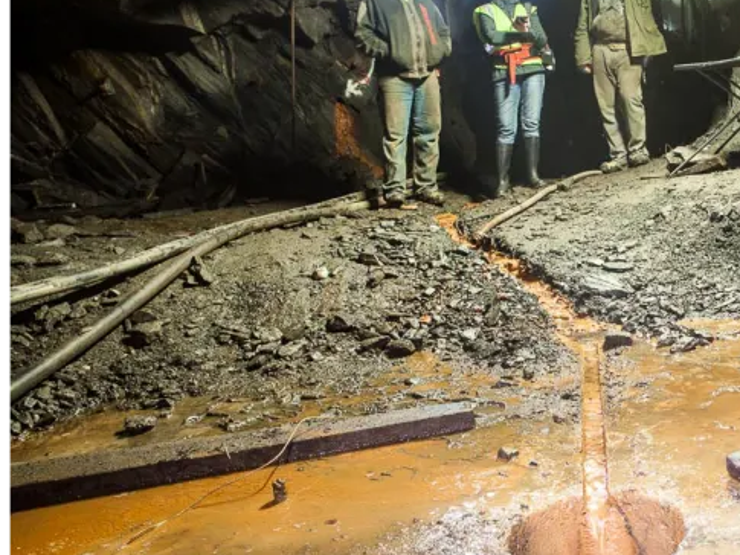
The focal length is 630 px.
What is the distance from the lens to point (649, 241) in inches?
197

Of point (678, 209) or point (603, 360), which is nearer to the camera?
point (603, 360)

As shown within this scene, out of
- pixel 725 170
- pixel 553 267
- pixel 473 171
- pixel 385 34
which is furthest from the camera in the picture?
pixel 473 171

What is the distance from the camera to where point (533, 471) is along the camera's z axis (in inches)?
99.8

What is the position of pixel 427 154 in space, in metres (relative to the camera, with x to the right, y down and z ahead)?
(0.70, -1.47, 7.52)

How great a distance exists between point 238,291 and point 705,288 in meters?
3.56

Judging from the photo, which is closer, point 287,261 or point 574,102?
point 287,261

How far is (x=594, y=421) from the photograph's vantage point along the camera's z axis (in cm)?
294

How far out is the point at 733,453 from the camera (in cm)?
228

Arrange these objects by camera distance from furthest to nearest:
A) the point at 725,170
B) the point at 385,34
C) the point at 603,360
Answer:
the point at 385,34 → the point at 725,170 → the point at 603,360

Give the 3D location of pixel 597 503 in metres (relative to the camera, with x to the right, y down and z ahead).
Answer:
(0.83, 0.83, 2.25)

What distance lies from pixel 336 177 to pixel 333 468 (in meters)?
6.67

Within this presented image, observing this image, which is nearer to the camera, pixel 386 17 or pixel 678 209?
pixel 678 209

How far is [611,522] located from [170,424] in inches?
97.5

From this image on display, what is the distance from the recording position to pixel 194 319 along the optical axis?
482 centimetres

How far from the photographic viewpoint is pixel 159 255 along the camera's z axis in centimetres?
528

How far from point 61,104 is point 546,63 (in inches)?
240

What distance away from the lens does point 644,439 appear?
266cm

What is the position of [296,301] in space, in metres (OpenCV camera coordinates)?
(-0.55, 0.18, 4.94)

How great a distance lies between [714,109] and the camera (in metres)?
7.53

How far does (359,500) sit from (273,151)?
7256 millimetres

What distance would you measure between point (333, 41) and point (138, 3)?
2726 millimetres

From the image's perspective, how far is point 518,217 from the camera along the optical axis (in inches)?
248
